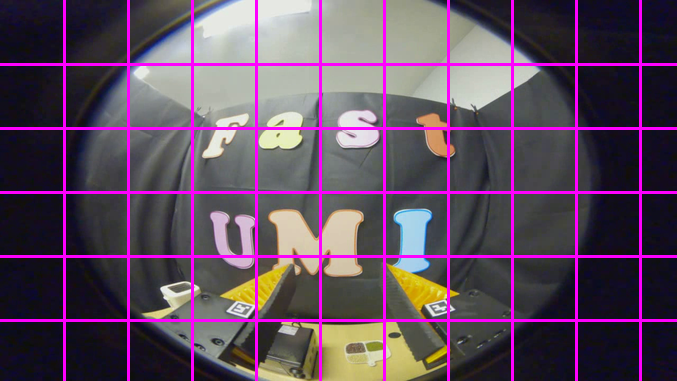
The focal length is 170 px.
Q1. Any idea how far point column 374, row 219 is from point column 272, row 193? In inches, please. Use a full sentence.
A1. The vector from point column 374, row 219 to point column 272, row 193 has a length of 16.5 in.

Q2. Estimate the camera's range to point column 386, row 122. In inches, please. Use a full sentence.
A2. Looking through the camera, point column 386, row 122 is about 28.7 in away.

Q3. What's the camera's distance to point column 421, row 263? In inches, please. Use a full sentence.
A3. The picture puts point column 421, row 263 at a depth of 23.3 in.

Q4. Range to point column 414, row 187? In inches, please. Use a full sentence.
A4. Along the camera's viewing axis, point column 414, row 187 is 25.8 in out.

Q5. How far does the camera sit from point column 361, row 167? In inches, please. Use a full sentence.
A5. The camera sees point column 361, row 167 at a depth of 26.9 in.

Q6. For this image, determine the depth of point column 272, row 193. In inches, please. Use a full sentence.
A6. Relative to the camera, point column 272, row 193 sits at a depth of 26.2 in.

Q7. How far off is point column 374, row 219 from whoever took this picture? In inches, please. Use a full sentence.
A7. From where the picture was taken, point column 374, row 219 is about 24.8 in away.

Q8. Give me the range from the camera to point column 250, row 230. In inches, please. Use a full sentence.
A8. The camera depth at point column 250, row 230 is 24.8 in.

